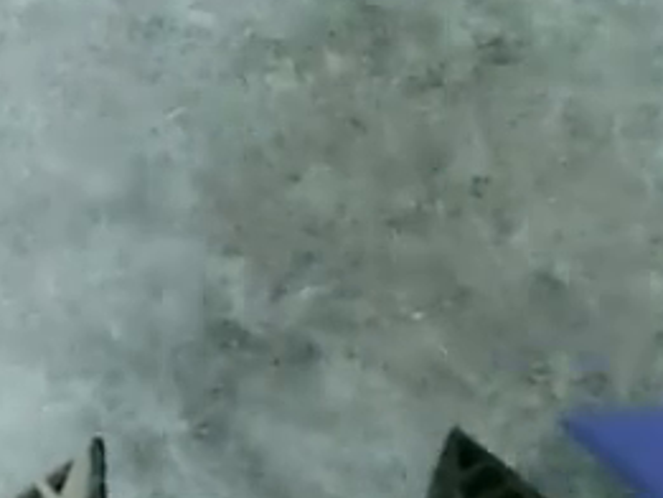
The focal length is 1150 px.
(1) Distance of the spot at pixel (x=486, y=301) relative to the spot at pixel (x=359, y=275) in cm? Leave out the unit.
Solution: 1.8
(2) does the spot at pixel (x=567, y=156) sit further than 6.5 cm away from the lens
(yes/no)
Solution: yes
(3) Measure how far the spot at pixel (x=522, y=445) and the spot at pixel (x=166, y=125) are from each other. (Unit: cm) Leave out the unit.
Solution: 6.9
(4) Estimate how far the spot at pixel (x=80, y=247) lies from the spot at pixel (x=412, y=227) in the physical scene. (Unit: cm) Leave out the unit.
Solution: 4.9
